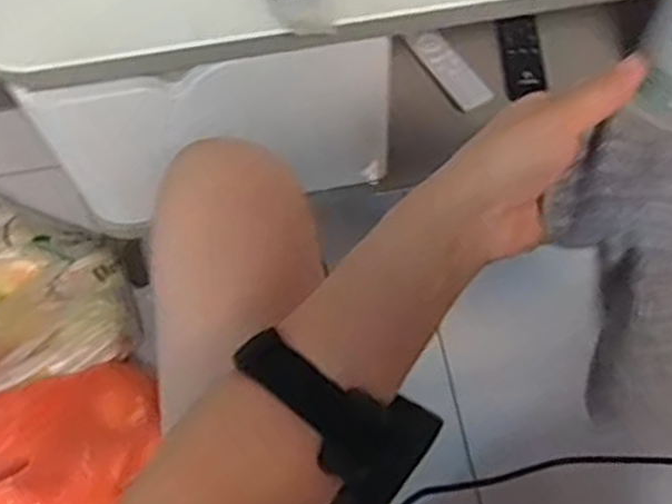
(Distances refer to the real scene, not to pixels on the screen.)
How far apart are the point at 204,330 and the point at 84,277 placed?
510 millimetres

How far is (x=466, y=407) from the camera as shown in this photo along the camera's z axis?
93.2 cm

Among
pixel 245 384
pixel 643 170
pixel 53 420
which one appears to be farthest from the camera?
pixel 53 420

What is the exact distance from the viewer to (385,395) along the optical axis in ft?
1.17

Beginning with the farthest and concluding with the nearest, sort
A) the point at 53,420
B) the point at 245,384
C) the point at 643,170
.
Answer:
the point at 53,420 → the point at 643,170 → the point at 245,384

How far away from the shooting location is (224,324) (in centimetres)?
47.0

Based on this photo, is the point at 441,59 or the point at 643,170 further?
the point at 441,59

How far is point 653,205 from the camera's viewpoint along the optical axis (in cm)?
36.5

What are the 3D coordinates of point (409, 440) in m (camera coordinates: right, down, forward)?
(0.037, 0.092, 0.395)

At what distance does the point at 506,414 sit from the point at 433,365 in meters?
0.10

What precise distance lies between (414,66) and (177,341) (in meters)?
0.53

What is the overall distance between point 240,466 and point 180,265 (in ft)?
0.59

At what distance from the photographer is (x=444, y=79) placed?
0.89m

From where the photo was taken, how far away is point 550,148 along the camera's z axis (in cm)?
36.8

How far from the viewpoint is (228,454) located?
32.7 cm

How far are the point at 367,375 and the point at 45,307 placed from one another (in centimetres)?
63.8

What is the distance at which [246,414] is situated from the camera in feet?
1.09

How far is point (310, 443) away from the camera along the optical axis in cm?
33.7

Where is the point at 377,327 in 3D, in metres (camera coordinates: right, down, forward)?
(0.018, 0.033, 0.351)

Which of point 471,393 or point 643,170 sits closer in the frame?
point 643,170

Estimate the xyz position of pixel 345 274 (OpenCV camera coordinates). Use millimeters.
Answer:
(5, 10, 349)

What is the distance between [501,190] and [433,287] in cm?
5.4

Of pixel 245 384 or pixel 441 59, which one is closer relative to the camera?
pixel 245 384
